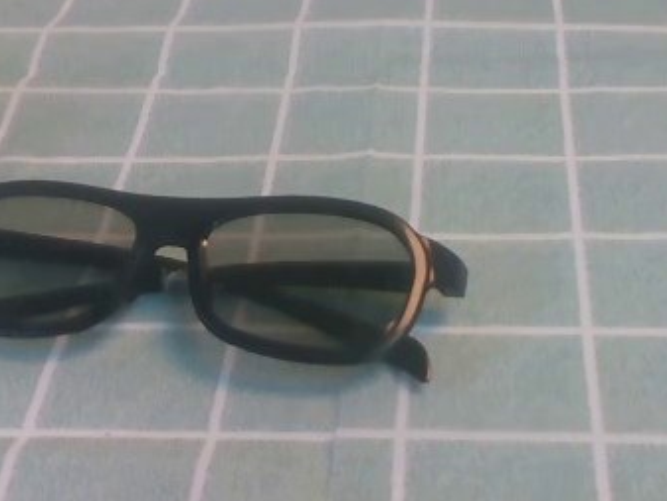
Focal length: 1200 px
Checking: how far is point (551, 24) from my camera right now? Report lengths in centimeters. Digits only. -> 46.9
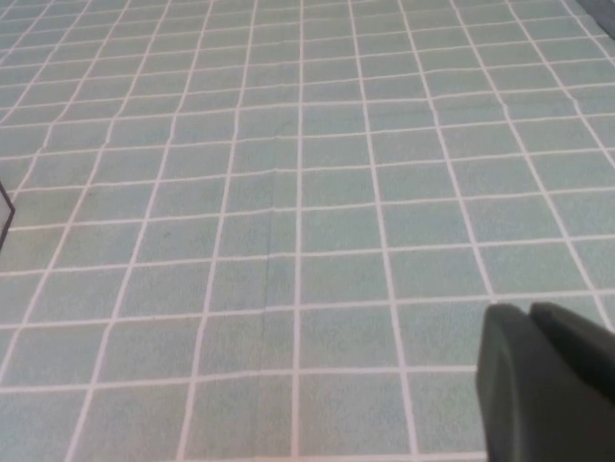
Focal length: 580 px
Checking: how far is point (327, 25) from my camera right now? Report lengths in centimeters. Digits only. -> 58.4
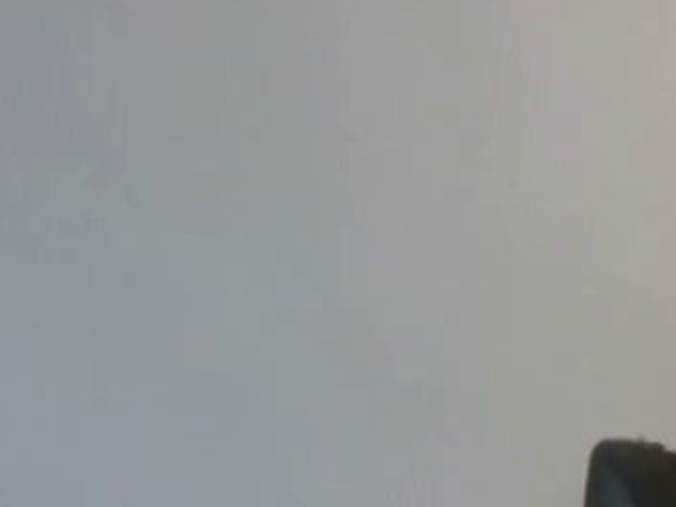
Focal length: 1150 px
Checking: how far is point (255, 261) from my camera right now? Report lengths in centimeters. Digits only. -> 65.8
